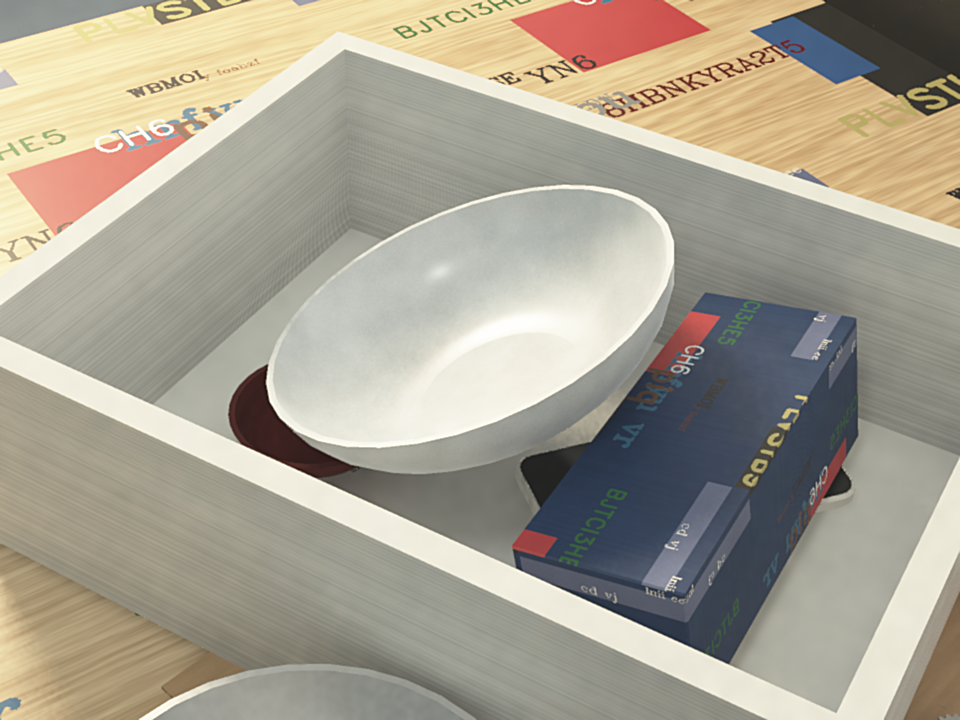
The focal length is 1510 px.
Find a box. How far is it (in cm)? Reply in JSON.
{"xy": [705, 473], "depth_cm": 61.9}
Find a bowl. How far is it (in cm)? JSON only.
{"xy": [476, 330], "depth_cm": 74.4}
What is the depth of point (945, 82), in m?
1.03
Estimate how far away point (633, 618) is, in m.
0.59
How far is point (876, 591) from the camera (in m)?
0.68
